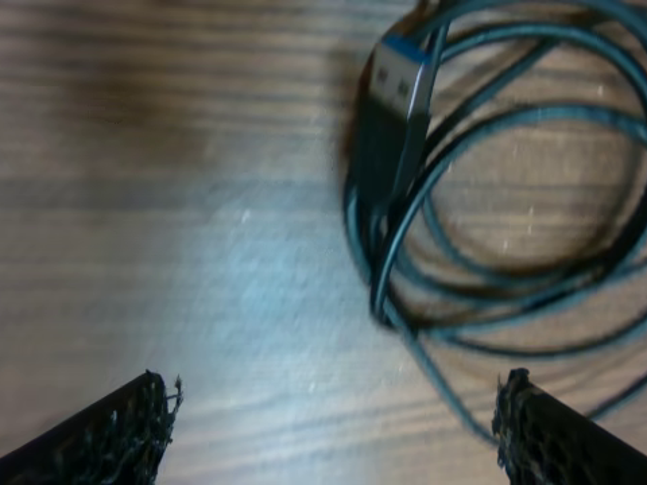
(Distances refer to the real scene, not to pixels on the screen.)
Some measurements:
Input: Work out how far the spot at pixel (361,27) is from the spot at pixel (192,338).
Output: The estimated distance from the spot at pixel (192,338) to the spot at pixel (361,27) is 0.115 m.
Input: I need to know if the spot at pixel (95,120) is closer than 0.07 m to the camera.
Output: no
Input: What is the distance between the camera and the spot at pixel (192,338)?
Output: From the lens, the spot at pixel (192,338) is about 0.157 m away.
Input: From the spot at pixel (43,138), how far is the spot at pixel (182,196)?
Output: The vector from the spot at pixel (43,138) to the spot at pixel (182,196) has a length of 0.038 m.
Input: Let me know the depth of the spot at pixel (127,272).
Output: The spot at pixel (127,272) is at a depth of 0.141 m.
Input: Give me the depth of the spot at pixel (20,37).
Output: The z-distance from the camera to the spot at pixel (20,37) is 0.106 m.
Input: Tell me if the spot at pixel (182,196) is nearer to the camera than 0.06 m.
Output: no
